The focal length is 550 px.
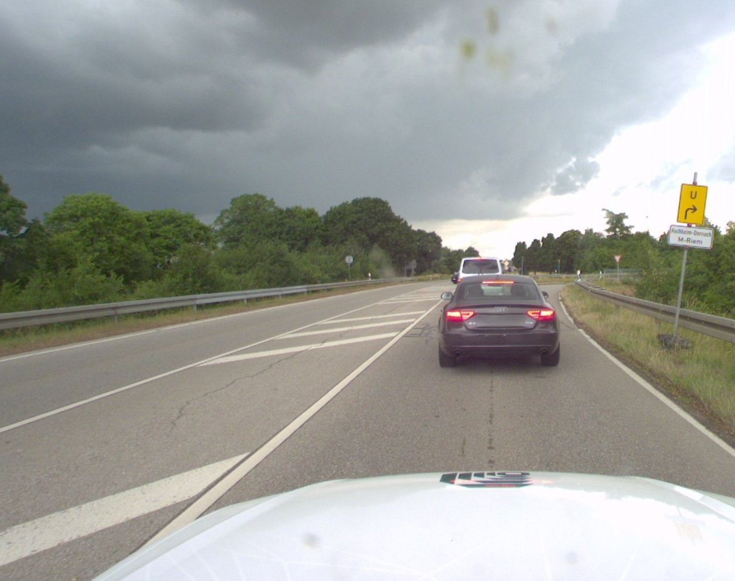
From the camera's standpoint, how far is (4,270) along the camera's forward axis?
47075mm

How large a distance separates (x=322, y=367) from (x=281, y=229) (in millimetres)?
62791

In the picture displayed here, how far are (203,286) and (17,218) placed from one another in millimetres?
24015

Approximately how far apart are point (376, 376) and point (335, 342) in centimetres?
395

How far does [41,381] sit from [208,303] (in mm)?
11642

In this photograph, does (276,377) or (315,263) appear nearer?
(276,377)

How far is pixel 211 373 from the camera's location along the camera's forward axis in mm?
8781

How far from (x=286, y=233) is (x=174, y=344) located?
5835 centimetres

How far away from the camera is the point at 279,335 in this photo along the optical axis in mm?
13402

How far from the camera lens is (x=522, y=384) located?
6866mm

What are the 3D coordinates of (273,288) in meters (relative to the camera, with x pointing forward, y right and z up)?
(31.60, -4.78, 0.16)

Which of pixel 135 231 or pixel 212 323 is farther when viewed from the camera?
pixel 135 231

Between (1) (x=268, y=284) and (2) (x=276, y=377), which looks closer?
(2) (x=276, y=377)

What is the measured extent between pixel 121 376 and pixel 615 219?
7635 centimetres

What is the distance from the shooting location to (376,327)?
47.2 ft

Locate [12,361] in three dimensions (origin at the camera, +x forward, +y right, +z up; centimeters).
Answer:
(1096, -590, -118)

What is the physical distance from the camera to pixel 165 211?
65.5m

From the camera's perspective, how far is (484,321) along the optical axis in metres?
7.40

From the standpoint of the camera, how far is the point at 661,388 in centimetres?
617

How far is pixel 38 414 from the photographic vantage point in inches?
263

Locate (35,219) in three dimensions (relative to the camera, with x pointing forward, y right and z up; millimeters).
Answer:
(43552, -22300, 5004)

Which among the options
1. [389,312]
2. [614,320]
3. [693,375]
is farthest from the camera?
[389,312]

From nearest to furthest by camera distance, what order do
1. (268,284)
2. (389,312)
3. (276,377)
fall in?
(276,377), (389,312), (268,284)
